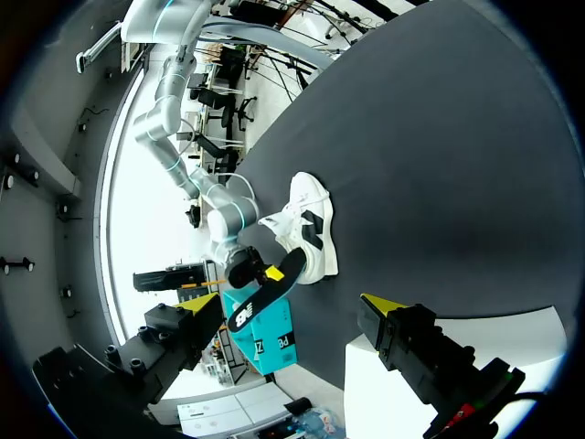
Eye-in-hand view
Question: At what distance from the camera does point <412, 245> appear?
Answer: 302 millimeters from the camera.

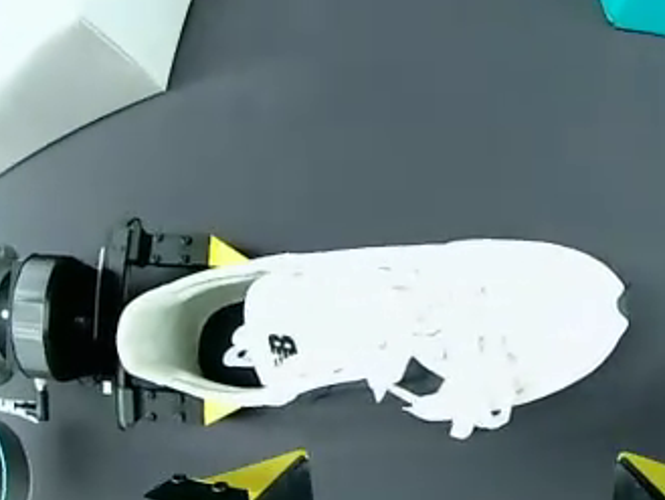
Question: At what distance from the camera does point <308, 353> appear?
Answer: 193 millimeters from the camera.

